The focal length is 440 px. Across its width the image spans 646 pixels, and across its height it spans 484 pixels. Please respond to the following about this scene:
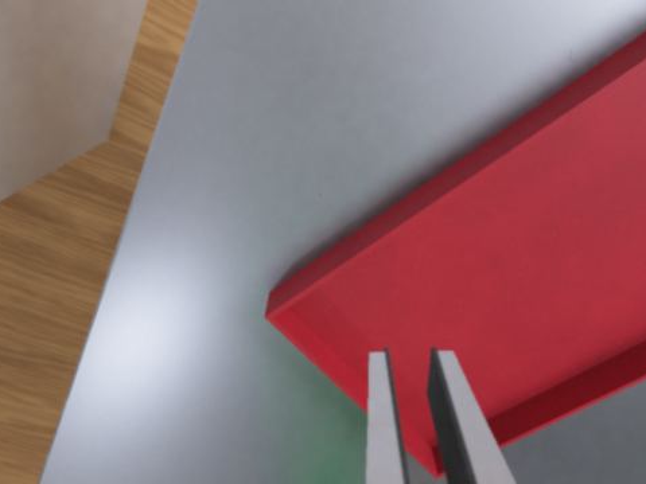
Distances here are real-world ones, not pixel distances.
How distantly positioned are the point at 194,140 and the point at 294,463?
0.240 meters

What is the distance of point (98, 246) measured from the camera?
119.8 centimetres

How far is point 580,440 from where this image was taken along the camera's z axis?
31.0 cm

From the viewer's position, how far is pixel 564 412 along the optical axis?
26.6cm

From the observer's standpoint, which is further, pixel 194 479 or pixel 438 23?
pixel 194 479

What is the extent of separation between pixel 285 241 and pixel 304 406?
0.125 metres

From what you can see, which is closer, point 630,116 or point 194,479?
point 630,116

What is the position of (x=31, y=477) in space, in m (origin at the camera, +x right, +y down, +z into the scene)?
(-1.061, 0.860, 1.639)

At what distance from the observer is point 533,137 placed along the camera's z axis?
18.8 cm

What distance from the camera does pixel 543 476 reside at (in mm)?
329

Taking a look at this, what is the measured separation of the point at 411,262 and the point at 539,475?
0.218 metres

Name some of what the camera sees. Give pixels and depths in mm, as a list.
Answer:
- tray (564, 241): 234 mm

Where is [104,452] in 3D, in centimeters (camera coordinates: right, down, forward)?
(-15.5, 14.9, 31.7)

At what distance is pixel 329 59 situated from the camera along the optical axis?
19.7 cm

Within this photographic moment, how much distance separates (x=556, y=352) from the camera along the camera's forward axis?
0.270m

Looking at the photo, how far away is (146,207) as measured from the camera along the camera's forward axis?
231 mm
